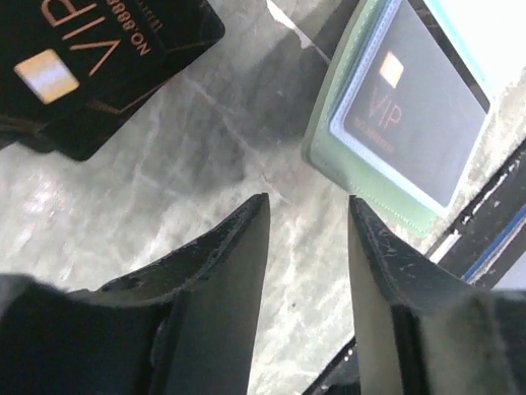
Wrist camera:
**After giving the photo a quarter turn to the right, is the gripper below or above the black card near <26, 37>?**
below

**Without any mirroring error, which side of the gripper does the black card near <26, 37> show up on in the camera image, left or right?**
left

